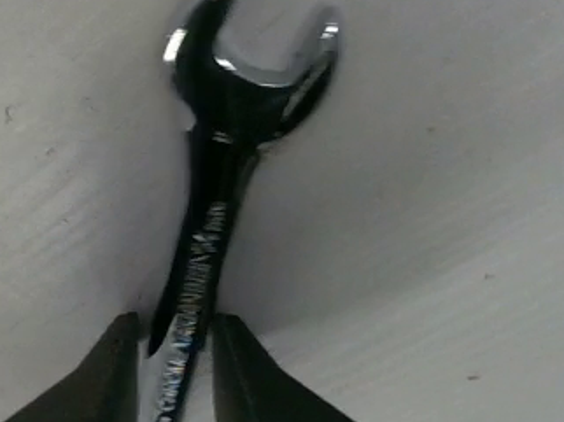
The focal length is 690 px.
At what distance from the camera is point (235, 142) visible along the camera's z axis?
11.8cm

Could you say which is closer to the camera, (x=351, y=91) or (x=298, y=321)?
(x=351, y=91)

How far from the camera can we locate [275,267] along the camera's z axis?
0.432 ft

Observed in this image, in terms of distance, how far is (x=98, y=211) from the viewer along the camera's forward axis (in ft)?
0.40

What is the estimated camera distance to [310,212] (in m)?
0.13

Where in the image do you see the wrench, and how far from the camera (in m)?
[223, 200], 0.124 m

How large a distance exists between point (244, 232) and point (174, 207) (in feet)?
0.04

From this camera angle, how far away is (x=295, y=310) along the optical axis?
137mm

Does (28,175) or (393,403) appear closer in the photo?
(28,175)

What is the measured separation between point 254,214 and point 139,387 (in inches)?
1.82

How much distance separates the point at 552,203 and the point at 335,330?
46 millimetres

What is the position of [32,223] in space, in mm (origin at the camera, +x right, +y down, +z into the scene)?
(-46, 2, 123)

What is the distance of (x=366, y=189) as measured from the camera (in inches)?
4.94

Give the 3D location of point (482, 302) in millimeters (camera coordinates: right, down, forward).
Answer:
(39, 18, 140)

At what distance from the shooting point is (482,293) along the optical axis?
0.457 feet

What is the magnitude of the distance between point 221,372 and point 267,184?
0.04m

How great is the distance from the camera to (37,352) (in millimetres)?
138
